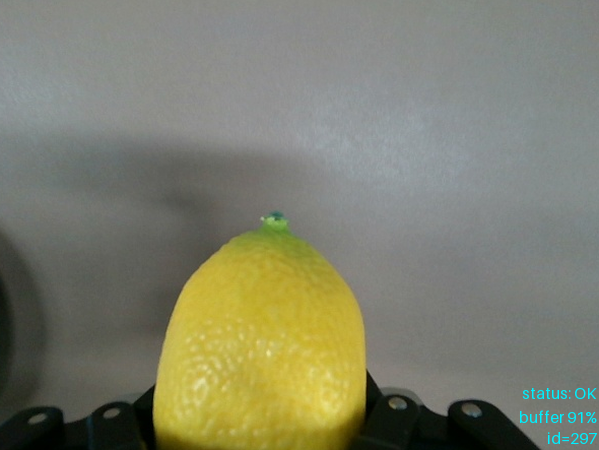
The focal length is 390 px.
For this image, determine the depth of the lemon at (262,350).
It's 9.2 cm away.
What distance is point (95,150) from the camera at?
Depth: 23.8 cm.
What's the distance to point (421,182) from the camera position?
Estimated at 24.6 cm.
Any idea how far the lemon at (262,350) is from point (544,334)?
Best guess: 24.7 cm.
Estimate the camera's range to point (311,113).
That's 23.8 cm.
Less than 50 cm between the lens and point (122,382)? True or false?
True
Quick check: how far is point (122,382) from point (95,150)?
Around 15.2 cm.
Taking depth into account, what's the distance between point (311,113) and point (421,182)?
About 8.1 cm, straight-line.
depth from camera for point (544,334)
26.3 cm, roughly.
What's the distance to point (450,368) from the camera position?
I'd estimate 26.5 cm.
